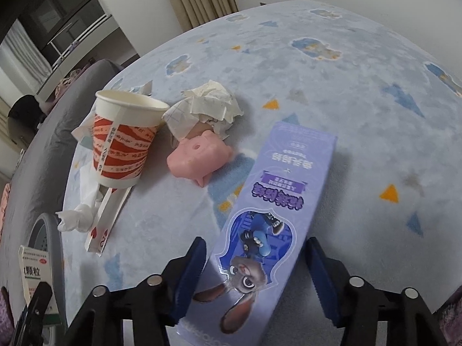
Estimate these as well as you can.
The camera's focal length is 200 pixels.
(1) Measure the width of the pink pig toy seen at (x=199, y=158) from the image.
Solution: 44mm
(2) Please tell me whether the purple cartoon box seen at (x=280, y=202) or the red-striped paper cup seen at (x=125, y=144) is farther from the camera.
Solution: the red-striped paper cup
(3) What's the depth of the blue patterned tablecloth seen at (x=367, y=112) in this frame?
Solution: 153mm
